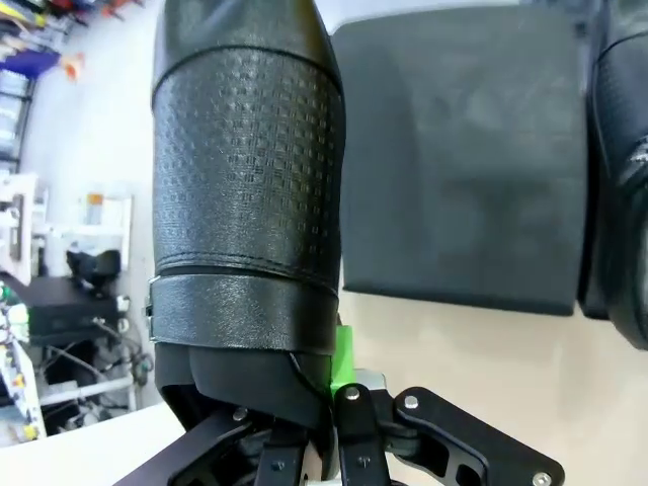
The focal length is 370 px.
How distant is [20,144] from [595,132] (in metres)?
6.147

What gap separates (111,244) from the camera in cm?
219.1

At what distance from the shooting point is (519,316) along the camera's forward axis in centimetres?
32.7

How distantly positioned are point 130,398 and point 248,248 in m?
2.684

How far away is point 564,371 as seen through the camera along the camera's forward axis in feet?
0.988

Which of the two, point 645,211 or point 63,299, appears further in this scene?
point 63,299

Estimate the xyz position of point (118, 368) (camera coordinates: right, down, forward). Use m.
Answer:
(-1.476, 0.845, 2.219)

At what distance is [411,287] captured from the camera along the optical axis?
320 mm

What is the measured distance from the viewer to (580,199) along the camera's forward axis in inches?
9.11

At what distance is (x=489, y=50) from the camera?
9.32 inches

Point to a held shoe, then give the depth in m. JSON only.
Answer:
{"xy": [248, 172], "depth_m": 0.095}

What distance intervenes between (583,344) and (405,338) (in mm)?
192

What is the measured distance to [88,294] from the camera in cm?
209.0

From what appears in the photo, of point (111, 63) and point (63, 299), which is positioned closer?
point (63, 299)

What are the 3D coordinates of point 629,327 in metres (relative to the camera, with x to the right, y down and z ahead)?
(0.190, 0.050, 0.172)

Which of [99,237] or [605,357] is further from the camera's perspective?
[99,237]

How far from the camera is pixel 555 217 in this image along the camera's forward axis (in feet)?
0.805

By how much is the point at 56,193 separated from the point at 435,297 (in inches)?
149.37
